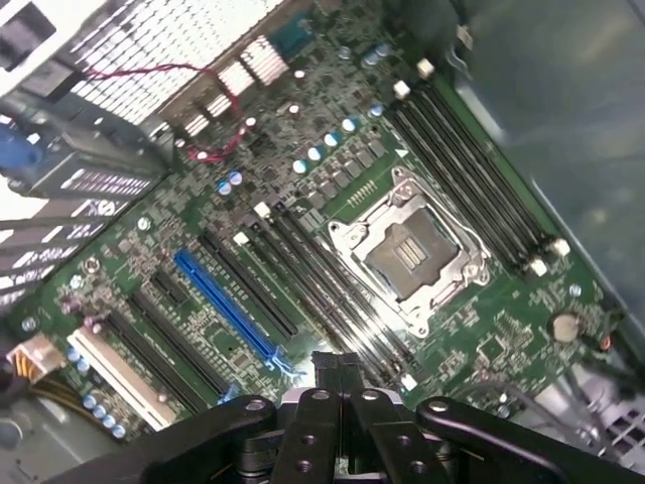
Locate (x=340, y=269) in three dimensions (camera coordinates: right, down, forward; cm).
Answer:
(1.2, 1.5, 26.5)

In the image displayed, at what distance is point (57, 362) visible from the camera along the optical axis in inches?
9.87

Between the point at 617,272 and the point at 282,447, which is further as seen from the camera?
the point at 617,272

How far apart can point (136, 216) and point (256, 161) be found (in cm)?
8.5

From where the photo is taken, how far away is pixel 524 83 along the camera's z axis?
0.207 m

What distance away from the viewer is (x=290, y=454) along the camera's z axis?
77mm

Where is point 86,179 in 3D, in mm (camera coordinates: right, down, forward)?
(-103, -29, 172)

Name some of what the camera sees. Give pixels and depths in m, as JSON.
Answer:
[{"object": "socket", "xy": [411, 252], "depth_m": 0.266}]

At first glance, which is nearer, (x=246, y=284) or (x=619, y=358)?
(x=246, y=284)

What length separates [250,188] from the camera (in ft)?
0.846

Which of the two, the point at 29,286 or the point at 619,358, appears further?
the point at 619,358

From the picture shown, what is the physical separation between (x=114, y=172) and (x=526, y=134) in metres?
0.231

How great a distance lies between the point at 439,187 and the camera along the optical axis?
266 millimetres

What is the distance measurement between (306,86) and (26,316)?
0.773 ft

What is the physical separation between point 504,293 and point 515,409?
0.277 feet

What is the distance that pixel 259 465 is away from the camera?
3.75 inches

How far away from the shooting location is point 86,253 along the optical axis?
25.5 cm

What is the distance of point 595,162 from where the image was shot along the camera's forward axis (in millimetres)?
204
